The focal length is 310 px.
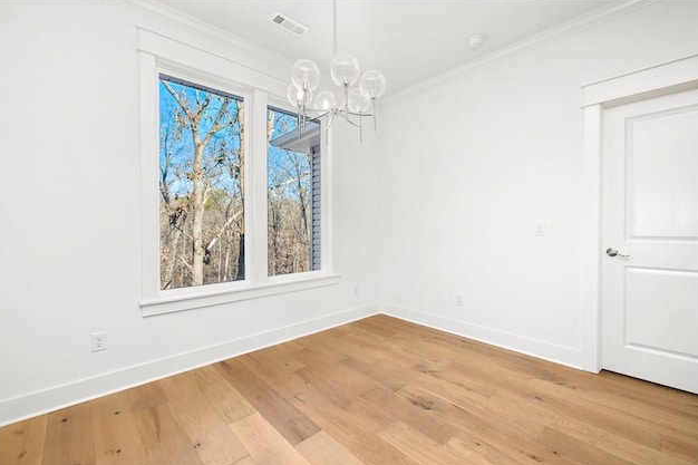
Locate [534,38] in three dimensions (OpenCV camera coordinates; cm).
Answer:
(159, -166, 265)

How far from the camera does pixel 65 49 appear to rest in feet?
6.52

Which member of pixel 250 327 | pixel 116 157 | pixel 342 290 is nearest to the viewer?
pixel 116 157

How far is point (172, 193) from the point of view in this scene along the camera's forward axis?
2550mm

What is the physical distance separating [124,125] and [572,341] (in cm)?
384

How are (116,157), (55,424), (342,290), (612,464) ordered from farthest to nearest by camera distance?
(342,290), (116,157), (55,424), (612,464)

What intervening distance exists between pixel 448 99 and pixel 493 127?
628mm

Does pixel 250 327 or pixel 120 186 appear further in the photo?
pixel 250 327

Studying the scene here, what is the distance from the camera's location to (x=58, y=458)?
5.01 feet

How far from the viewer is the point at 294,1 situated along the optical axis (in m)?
2.24

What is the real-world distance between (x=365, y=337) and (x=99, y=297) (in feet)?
7.43

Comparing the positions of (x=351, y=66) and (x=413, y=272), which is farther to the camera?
(x=413, y=272)

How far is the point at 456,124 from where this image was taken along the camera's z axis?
3263mm

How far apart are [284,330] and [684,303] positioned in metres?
3.15

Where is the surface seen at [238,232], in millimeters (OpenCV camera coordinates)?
(-1050, 1, 2903)

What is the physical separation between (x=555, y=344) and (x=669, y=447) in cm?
103

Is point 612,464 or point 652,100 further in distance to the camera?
point 652,100

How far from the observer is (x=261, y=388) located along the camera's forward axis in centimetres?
219

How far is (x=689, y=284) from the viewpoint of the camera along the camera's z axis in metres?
2.13

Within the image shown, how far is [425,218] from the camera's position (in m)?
3.57

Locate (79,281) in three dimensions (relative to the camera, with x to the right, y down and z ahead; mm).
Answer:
(-1788, 327, 2031)

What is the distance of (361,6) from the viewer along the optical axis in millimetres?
2290

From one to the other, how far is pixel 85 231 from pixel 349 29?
2.50 meters
